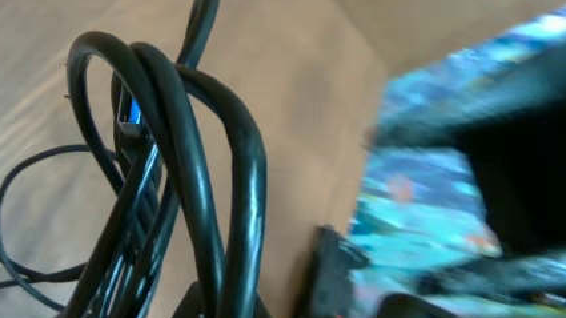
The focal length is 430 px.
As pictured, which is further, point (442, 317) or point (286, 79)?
point (286, 79)

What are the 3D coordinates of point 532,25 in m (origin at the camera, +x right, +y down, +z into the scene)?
(0.394, -0.214, 0.737)

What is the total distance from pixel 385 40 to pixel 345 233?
14.96 inches

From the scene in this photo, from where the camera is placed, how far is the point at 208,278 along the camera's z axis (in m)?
0.070

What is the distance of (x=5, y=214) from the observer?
0.310 m

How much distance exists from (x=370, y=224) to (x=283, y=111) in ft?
2.618

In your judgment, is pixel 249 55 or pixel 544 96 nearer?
pixel 544 96

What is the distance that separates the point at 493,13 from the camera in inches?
28.42

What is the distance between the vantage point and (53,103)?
1.179 feet

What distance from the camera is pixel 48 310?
0.317m

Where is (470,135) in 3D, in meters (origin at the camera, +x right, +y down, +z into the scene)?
(0.078, -0.010, 0.192)

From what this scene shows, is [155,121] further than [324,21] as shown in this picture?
No

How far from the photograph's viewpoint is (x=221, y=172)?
0.468 m

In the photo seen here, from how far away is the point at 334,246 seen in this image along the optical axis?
22.02 inches

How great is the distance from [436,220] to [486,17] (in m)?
0.608

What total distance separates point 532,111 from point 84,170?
1.091 ft

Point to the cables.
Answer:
(191, 143)

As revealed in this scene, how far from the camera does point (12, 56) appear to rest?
1.122 feet
